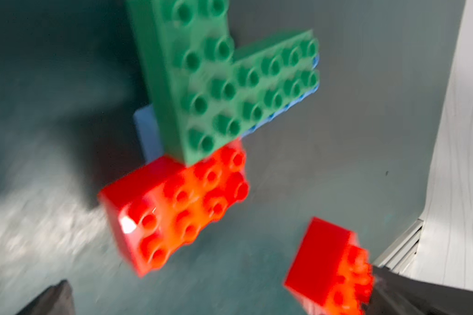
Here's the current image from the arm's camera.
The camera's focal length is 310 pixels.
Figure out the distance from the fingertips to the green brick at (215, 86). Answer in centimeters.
7.3
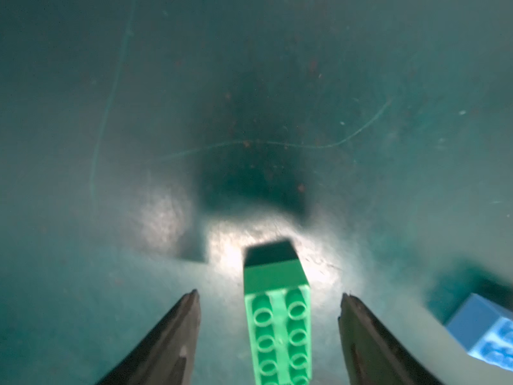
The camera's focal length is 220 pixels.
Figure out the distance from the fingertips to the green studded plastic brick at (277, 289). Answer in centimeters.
0.8
